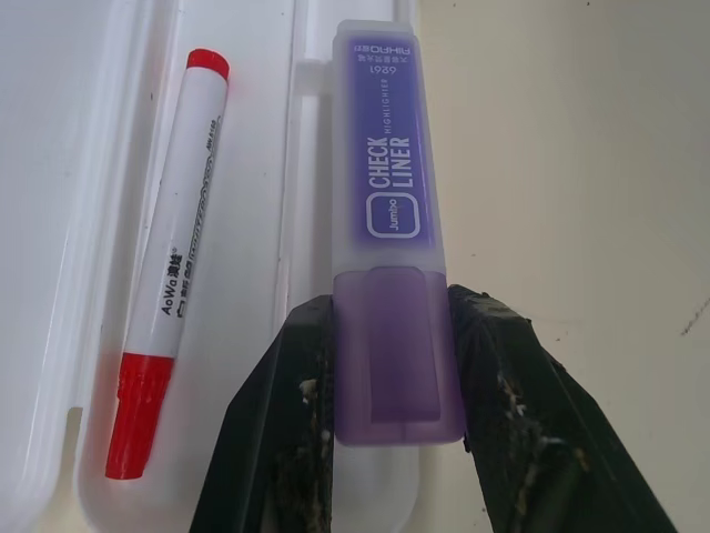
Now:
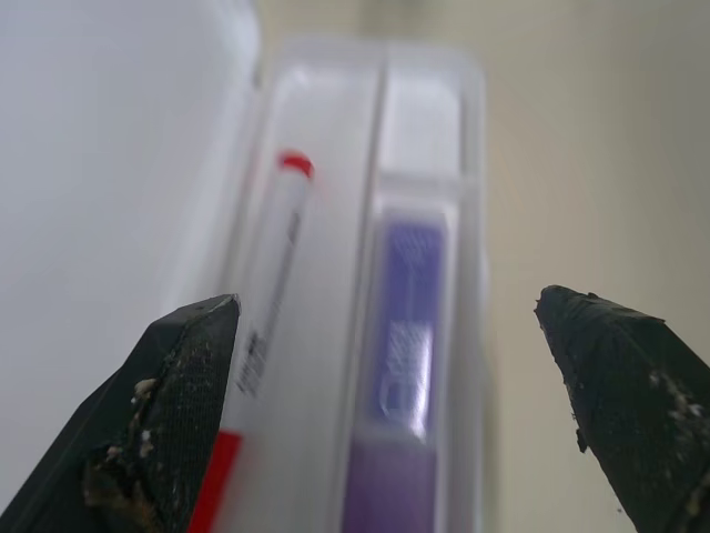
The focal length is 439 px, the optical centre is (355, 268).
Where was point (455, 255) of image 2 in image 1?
hidden
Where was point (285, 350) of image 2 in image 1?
[211, 267]
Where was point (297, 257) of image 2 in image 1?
[218, 167]
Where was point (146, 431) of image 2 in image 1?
on the gripper
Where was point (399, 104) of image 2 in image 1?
out of view
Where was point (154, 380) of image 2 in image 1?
on the gripper
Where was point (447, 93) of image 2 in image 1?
out of view
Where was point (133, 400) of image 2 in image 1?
on the gripper
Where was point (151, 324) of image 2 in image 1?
on the gripper
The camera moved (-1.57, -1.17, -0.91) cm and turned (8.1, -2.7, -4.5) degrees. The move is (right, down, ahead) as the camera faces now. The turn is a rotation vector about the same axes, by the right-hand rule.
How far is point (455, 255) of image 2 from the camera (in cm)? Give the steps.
Same point in image 1: hidden, so can't triangulate
Depth ≈ 15.8 cm
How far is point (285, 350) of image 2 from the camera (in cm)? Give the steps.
Same point in image 1: (211, 267)
Lens distortion: small
With the camera's turn undone = (211, 267) rotated by (-8.1, 2.7, 4.5) degrees = (231, 318)
Shift in x = 231 - 285 = -54 px
Pixels from centre = 231 - 355 = -124 px
Depth = (focal length * move right - pixels from centre * move ahead) / shift = (439 * (-1.57) - (-124) * (-0.91)) / (-54) = (-689.23 - 112.84) / (-54) = -802.07 / (-54) = 14.9 cm
